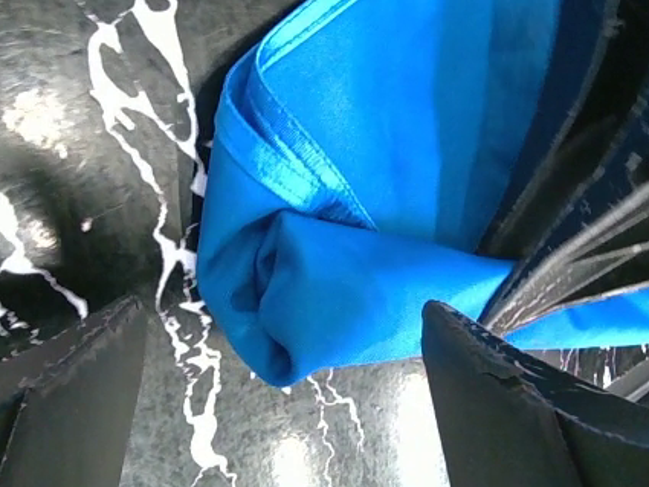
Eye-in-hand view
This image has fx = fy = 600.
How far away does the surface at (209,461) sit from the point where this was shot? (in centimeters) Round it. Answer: 18 centimeters
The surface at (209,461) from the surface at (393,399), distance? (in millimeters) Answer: 78 millimeters
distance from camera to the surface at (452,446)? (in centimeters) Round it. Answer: 13 centimeters
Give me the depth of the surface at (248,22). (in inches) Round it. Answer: 6 inches
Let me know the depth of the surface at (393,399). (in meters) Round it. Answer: 0.23 meters
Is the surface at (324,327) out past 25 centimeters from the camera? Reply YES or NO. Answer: NO
